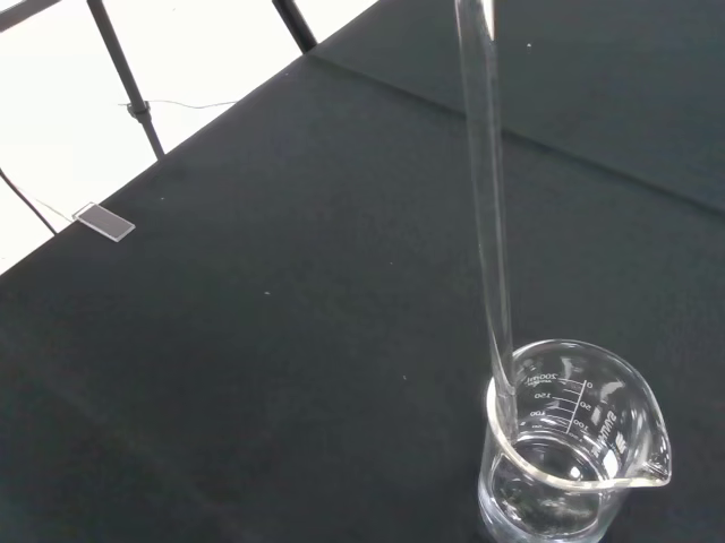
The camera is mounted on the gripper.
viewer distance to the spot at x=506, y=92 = 592 mm
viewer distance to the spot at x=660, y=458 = 273 mm
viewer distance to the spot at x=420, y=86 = 604 mm
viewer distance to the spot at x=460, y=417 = 389 mm
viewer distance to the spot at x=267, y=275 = 467 mm
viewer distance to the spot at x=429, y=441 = 380 mm
